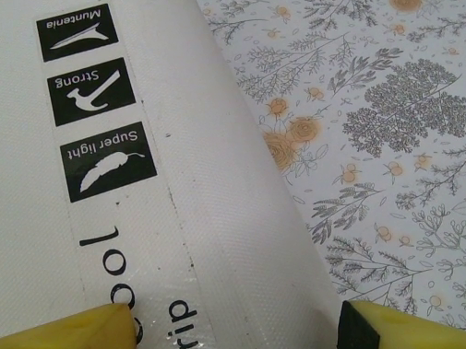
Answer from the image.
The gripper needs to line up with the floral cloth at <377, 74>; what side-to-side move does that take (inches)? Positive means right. +6.4
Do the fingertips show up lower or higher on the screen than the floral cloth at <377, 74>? lower
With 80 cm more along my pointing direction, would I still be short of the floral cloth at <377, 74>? no
